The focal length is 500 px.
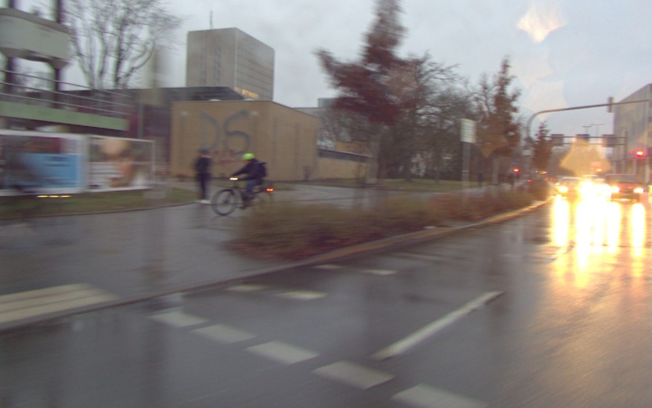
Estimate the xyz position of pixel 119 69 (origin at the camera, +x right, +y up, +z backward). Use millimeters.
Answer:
(-18237, 11452, -42429)

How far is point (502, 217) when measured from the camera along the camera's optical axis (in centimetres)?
1871

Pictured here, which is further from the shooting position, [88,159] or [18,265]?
[88,159]

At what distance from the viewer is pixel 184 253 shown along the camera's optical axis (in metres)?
8.27

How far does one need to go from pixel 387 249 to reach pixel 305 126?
108 ft

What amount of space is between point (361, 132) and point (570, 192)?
1529cm

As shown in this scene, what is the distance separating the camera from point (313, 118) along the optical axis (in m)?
44.9

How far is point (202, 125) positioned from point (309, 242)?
30.6m

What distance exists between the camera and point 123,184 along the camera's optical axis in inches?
659

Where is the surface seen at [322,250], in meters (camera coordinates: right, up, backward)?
(-0.07, -0.81, -9.13)

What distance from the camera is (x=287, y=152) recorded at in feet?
129

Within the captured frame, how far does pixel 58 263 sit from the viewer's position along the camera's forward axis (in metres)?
6.94

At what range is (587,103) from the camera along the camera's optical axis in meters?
28.8

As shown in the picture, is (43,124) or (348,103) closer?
(348,103)

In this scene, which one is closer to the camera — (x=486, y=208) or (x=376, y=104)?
(x=376, y=104)

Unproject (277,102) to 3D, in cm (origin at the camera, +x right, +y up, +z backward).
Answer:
(-368, 736, -3681)

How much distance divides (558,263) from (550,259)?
385 millimetres

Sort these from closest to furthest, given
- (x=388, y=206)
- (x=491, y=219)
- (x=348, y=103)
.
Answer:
(x=348, y=103) → (x=388, y=206) → (x=491, y=219)

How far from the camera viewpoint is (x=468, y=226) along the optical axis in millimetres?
17108

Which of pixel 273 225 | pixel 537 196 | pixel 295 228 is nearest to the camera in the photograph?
pixel 295 228

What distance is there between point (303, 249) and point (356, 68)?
4.02 m

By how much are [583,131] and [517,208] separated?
190ft

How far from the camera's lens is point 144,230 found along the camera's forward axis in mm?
9999
